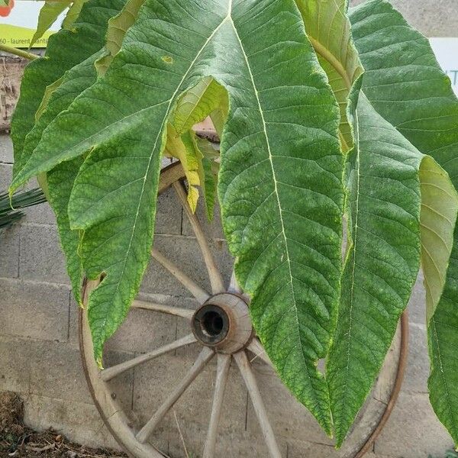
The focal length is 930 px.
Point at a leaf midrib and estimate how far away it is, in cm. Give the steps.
Pixel: (275, 189)
Edges: (229, 18), (317, 403)
Apparent size = √((317 - 229)² + (403 - 18)²) = 395 px
Actual size ≈ 60.1 cm
Distance = focal length · actual size / apparent size = 930 · 60.1 / 395 = 141.5 cm
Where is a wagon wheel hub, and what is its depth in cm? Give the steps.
Pixel: (223, 323)
Edges: (201, 305), (247, 344)
Apparent size = √((247 - 201)² + (344 - 305)²) = 60 px
Actual size ≈ 21.5 cm
Distance = focal length · actual size / apparent size = 930 · 21.5 / 60 = 333.2 cm
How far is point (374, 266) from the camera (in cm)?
140.4
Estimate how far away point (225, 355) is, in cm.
349.0
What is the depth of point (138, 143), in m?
1.426
